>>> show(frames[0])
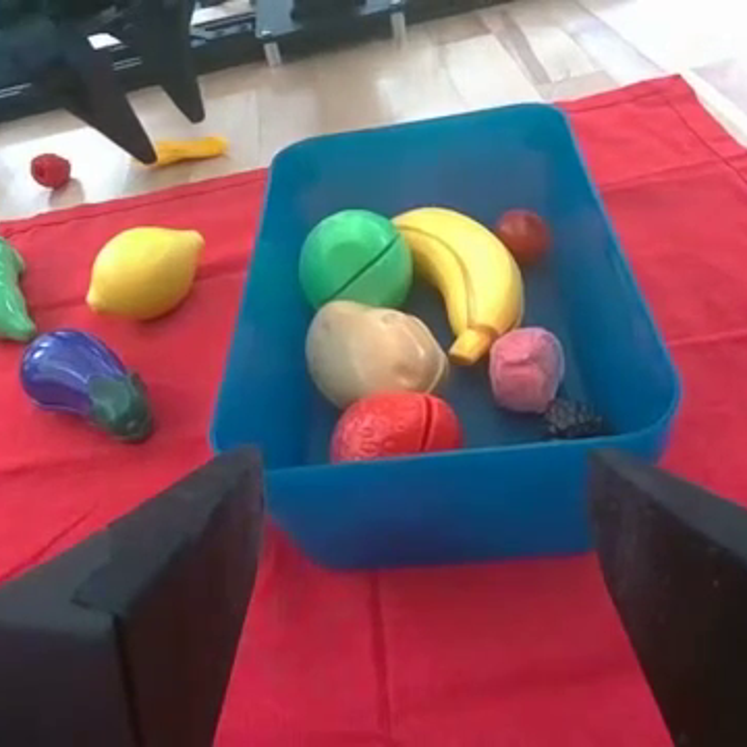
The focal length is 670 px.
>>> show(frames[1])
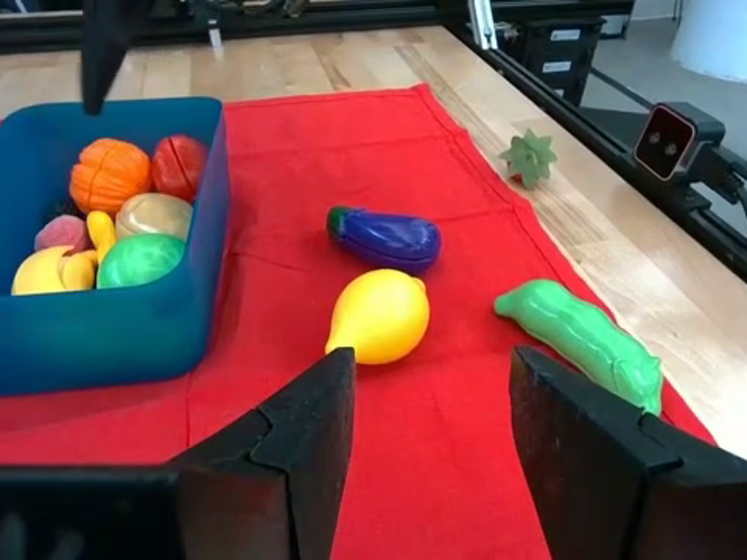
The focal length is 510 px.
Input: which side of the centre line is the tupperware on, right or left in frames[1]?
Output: Left
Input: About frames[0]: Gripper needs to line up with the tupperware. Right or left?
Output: Right
